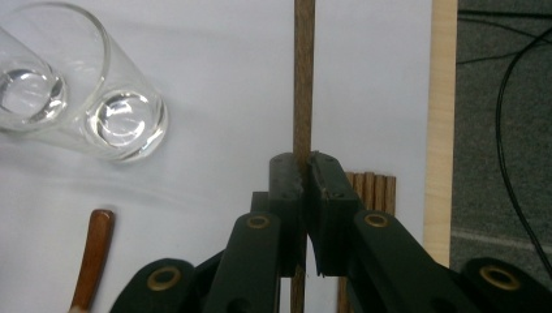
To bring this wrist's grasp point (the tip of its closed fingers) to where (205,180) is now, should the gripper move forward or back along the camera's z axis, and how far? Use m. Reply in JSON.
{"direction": "forward", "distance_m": 0.098}

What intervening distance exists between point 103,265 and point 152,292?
18.3 cm

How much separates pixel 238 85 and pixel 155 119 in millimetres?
69

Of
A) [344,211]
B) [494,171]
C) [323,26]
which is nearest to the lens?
[344,211]

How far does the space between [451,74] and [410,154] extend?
0.293 ft

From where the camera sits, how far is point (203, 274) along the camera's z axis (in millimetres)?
63

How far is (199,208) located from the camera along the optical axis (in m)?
0.206

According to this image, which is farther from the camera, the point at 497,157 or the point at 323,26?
the point at 497,157

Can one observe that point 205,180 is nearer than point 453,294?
No

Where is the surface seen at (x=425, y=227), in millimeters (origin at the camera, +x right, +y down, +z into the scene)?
(111, 53, 210)

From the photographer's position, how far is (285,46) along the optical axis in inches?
9.16

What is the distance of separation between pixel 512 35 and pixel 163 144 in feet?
4.062

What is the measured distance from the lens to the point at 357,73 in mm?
224

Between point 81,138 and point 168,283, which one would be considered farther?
point 81,138

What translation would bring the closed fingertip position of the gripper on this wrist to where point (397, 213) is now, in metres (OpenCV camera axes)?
(0.076, 0.033, 0.085)

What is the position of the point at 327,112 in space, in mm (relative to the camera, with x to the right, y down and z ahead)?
(39, -34, 218)

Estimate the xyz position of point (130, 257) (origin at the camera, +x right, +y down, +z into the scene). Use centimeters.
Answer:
(-10.3, 7.1, 20.0)

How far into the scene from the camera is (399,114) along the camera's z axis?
8.45 inches

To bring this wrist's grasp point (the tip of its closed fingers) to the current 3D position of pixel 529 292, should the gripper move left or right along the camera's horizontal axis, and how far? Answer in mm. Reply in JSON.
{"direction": "right", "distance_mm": 37}

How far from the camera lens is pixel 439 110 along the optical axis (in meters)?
0.231

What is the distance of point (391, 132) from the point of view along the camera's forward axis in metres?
0.212

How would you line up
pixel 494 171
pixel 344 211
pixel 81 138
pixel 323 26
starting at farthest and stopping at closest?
pixel 494 171 → pixel 323 26 → pixel 81 138 → pixel 344 211

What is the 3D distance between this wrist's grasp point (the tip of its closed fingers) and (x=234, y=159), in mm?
108

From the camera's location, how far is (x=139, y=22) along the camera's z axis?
0.806 feet

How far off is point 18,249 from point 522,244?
1.098 meters

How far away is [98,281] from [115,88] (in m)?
0.138

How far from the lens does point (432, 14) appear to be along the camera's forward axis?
25.2 centimetres
